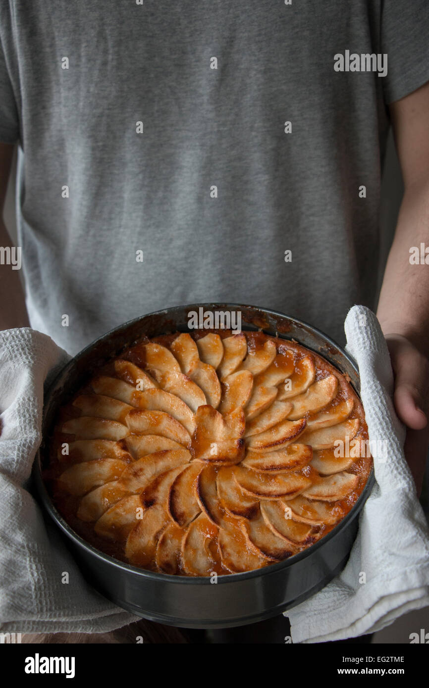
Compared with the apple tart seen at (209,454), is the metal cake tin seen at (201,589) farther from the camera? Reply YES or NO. NO
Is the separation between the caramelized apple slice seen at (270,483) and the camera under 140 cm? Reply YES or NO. YES
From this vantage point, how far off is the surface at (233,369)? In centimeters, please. 71.2 cm.
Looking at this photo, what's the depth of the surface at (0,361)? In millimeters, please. Depth: 642 mm.
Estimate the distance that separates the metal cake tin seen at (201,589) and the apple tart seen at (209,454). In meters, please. approx 0.114 m
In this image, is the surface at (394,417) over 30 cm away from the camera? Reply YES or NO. YES
